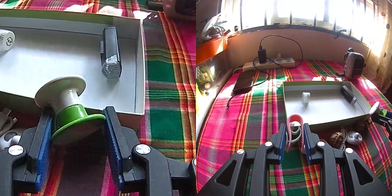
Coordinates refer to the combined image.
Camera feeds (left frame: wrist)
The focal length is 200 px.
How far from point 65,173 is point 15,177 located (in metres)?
0.10

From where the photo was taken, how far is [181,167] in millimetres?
78

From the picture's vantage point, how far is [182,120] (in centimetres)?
19.8

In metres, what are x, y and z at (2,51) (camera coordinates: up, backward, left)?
(0.062, -0.245, 0.134)

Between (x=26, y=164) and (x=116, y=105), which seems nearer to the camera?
(x=26, y=164)

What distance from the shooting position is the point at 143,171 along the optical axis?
78mm

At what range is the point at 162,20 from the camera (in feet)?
1.01

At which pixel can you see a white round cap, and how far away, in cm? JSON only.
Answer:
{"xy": [3, 39], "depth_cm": 22.7}

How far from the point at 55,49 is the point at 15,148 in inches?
7.60

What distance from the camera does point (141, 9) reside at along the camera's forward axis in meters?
0.33

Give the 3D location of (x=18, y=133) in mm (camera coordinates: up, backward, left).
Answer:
(-33, -163, 69)

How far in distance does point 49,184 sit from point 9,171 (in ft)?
0.33

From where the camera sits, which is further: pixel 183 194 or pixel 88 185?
pixel 88 185

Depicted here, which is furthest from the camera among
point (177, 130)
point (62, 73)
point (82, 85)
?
point (62, 73)

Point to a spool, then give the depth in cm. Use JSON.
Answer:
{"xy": [66, 98], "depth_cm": 11.1}

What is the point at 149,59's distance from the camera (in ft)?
0.82

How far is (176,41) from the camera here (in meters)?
0.28

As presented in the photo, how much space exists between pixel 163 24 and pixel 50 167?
276 millimetres

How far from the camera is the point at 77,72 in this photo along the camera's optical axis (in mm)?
229
